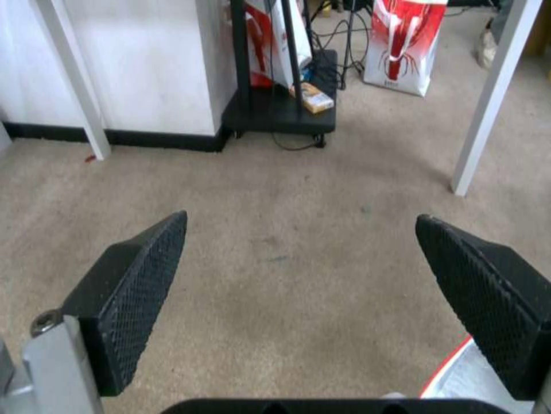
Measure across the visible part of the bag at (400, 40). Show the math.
True span ≈ 27.6 cm
Edge pixels: (370, 34), (436, 48)
Span in the image = √((436 − 370)² + (48 − 34)²) = 67 px
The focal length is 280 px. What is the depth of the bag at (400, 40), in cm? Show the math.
Distance = focal length × true span ÷ span in the image = 280 × 27.6 ÷ 67 = 115.3 cm
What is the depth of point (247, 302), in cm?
61.4
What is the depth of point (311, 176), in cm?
89.8
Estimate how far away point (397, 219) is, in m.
0.759
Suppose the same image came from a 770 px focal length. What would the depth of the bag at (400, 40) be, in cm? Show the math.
Distance = focal length × true span ÷ span in the image = 770 × 27.6 ÷ 67 = 317.2 cm
